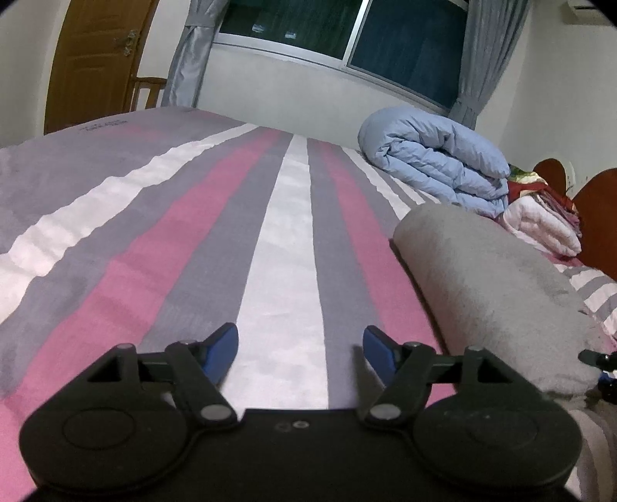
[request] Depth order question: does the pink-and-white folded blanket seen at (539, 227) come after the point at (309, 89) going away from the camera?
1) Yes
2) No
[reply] 2
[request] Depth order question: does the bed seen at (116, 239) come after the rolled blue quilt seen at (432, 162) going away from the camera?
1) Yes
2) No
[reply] 2
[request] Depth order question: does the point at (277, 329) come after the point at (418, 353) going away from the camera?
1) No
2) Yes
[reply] 2
